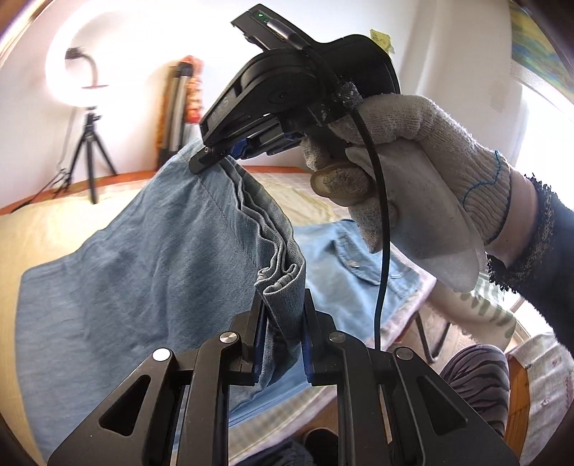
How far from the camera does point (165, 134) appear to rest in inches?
17.96

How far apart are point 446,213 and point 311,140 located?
9.4cm

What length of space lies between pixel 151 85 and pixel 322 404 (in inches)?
27.66

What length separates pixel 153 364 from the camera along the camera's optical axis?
5.7 cm

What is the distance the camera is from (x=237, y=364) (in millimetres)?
67

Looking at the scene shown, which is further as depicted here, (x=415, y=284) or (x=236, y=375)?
(x=415, y=284)

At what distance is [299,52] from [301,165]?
83.3 cm

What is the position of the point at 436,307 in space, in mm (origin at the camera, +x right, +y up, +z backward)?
(475, -222, -546)

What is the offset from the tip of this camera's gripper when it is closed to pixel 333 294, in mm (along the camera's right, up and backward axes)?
(69, -46, -164)

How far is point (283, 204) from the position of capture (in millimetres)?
516

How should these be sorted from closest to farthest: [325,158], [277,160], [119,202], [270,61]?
1. [270,61]
2. [325,158]
3. [119,202]
4. [277,160]

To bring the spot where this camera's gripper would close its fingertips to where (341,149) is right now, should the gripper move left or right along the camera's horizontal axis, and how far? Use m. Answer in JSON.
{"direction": "right", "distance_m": 0.036}

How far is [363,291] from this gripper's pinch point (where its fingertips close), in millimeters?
216

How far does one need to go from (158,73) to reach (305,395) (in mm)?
694

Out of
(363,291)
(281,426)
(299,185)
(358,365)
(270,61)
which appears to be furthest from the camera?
(299,185)

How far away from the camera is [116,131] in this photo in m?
0.40

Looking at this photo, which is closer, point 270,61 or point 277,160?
point 270,61

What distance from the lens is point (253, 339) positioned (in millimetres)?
76

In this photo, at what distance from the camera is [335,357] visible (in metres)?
0.07

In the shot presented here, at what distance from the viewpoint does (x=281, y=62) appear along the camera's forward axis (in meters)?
0.09

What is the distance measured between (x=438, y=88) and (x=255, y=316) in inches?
48.43

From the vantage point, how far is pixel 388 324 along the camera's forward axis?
0.29 meters

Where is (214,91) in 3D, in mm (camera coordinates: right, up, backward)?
(-197, 410, -507)

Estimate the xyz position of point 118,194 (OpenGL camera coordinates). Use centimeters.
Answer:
(-35.6, 8.9, -37.2)

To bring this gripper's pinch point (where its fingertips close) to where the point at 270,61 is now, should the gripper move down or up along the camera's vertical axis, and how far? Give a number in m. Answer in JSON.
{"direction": "up", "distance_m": 0.126}

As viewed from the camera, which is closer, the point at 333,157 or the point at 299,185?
the point at 333,157

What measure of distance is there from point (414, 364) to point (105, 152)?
2.120 ft
